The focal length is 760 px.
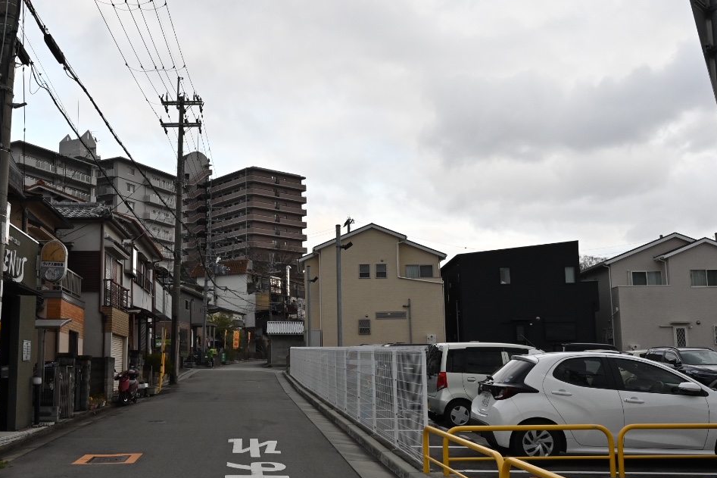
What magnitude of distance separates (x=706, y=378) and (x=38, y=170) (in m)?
61.8

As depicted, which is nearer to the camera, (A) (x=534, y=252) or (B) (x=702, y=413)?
(B) (x=702, y=413)

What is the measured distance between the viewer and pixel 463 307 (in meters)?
45.8

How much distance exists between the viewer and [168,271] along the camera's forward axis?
5742cm

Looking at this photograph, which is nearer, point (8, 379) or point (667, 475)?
point (667, 475)

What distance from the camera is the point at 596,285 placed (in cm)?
4473

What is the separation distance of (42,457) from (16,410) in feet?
11.7

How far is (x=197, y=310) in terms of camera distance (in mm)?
65107

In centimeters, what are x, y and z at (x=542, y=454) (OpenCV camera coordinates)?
(246, 293, 1069)

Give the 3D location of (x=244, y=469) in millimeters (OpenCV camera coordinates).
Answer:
(-1590, 3206, 10415)

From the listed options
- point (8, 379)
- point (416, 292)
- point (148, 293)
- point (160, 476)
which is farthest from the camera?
point (416, 292)

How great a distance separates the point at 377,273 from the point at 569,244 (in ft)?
36.6

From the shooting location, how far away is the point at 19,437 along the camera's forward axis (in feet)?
43.3

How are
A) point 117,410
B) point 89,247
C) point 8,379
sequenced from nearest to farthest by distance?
1. point 8,379
2. point 117,410
3. point 89,247

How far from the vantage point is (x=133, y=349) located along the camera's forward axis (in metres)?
36.4

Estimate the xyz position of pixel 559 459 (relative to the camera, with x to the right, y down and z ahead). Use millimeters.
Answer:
(2618, 2912, 10406)

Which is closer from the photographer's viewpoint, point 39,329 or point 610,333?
point 39,329

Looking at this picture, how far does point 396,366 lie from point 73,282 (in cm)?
1467

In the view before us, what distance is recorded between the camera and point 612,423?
35.4 feet

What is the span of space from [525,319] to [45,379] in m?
32.7

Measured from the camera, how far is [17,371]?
14695 mm

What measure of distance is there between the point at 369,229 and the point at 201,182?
15.6 meters

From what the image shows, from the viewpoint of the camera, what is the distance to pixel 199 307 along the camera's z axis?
65.7 m
